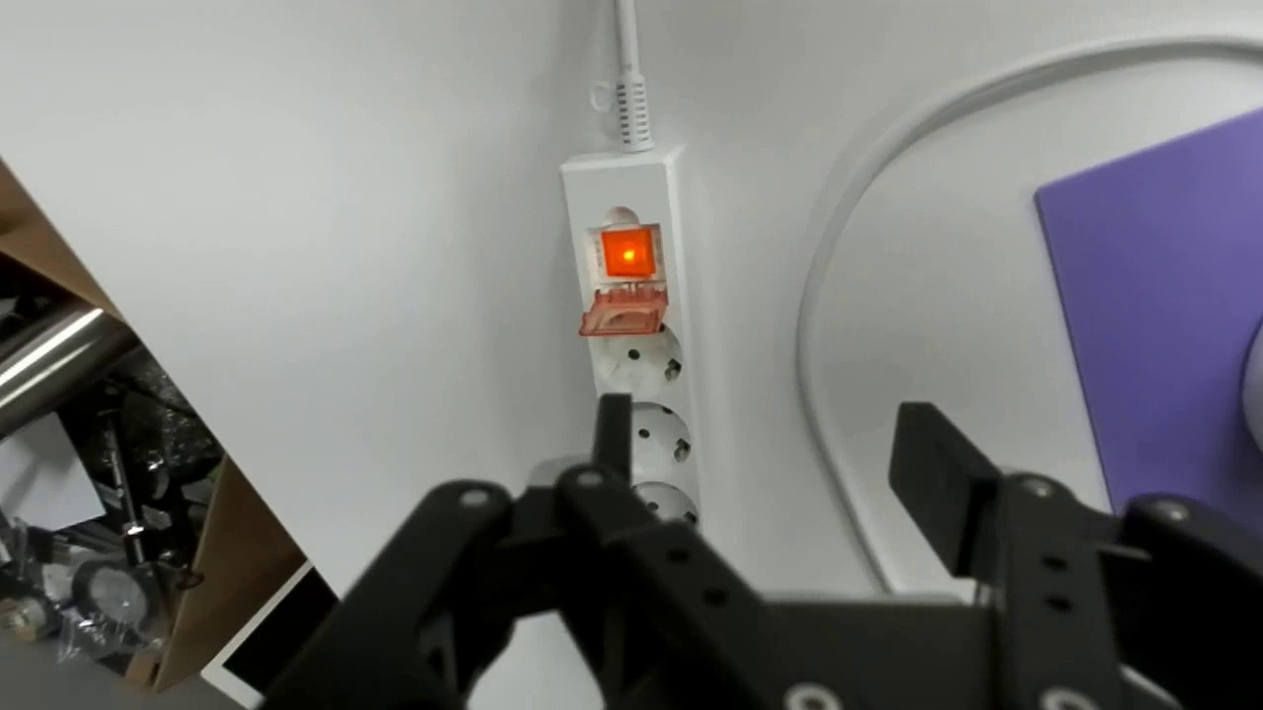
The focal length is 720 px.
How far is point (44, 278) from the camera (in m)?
0.79
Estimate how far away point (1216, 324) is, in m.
0.30
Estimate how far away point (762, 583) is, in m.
0.41
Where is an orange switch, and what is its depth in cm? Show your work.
Location: (625, 243)
Edges: (604, 256), (654, 251)
Size in the image = sqrt((654 - 604)^2 + (256 - 251)^2) = 50 px
True size: about 2.1 cm
Depth = focal length * true size / size in the image = 720 * 2.1 / 50 = 30.2 cm
